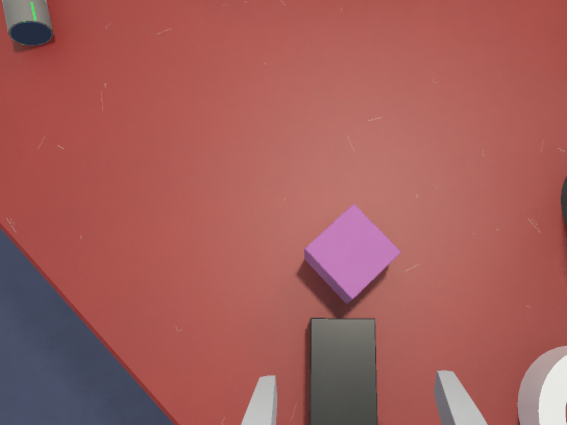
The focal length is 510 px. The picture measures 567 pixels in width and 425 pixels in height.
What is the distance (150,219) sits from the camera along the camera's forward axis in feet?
0.745

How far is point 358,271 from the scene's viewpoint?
0.192 metres

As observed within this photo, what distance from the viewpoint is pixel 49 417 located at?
2.912 ft

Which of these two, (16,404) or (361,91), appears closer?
(361,91)

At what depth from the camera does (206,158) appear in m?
0.233

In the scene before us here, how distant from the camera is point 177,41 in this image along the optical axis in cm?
24.8

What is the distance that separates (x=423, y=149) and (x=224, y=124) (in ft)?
0.303

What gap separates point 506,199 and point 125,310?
0.565 ft

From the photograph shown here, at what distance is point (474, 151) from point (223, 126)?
116 mm

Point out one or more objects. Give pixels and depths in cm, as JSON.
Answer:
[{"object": "block", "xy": [343, 391], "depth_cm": 19.1}]

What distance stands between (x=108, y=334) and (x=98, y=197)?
6.0 centimetres

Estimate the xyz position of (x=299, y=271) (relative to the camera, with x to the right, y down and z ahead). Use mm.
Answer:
(7, 25, 219)

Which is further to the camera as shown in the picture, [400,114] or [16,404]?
[16,404]

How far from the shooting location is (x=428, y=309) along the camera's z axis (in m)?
0.213

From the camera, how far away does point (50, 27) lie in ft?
0.788

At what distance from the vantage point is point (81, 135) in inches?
9.35

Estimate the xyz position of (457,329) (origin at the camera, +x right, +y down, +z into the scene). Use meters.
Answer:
(0.073, 0.049, 0.211)
